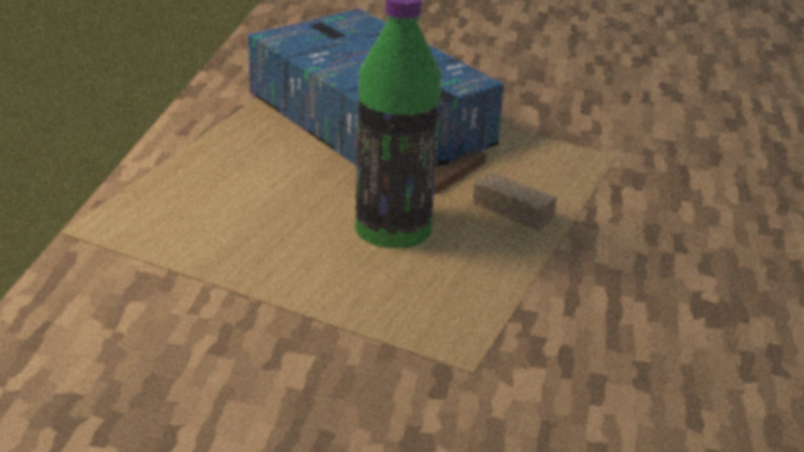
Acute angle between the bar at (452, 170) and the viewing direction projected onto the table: 37 deg
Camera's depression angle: 32 deg
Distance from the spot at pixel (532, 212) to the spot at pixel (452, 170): 0.109 meters
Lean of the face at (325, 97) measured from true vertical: 0 deg
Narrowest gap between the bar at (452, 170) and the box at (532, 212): 0.036 meters
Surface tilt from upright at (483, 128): 0 deg
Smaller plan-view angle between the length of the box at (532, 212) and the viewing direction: 54 deg
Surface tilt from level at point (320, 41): 0 deg
